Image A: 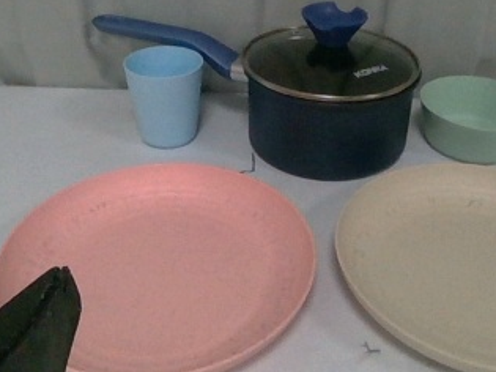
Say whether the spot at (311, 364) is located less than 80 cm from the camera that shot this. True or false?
true
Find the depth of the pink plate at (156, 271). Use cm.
47.9 cm
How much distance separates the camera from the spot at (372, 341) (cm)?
42.6 cm
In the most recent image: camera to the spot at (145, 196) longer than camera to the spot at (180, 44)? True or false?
false
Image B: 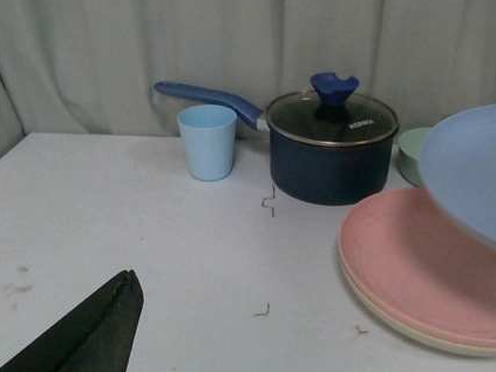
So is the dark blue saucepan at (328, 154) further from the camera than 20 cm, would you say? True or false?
true
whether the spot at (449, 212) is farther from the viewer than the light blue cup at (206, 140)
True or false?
false
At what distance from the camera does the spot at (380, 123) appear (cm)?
55.8 cm
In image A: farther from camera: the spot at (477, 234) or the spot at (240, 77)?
the spot at (240, 77)
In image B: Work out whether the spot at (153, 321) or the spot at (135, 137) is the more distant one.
the spot at (135, 137)
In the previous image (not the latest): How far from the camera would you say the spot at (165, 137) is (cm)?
62.0 cm
